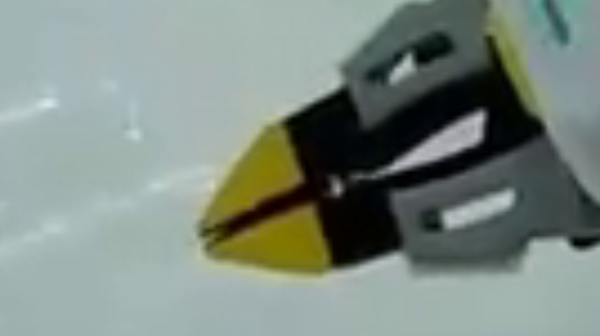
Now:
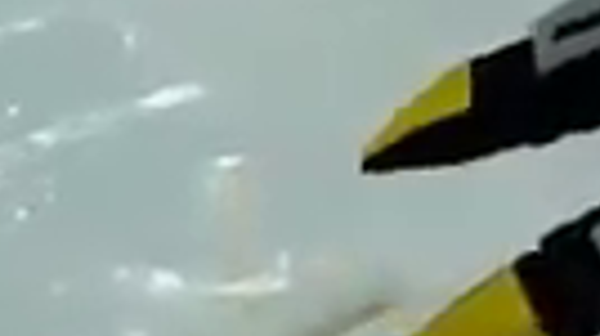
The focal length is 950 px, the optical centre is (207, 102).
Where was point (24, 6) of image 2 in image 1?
[32, 82]
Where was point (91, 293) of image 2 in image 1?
out of view
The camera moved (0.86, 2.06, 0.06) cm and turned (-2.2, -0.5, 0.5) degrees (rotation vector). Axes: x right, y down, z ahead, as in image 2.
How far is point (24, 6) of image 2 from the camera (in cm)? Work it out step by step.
Same point in image 1: (32, 82)
Lens distortion: small
Corrected for the turn = (32, 82) rotated by (2.2, 0.5, -0.5) degrees = (40, 47)
Shift in y = 47 − 6 = 41 px
Pixels from centre = 47 − 102 = -55 px
Depth = (focal length × move down − pixels from centre × move ahead) ÷ shift = (950 × 2.06 − (-55) × 0.06) ÷ 41 = (1957 − (-3.3)) ÷ 41 = 1960.3 ÷ 41 = 47.8 cm
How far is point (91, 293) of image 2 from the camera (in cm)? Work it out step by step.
Same point in image 1: out of view, so can't triangulate
Estimated depth ≈ 33.0 cm
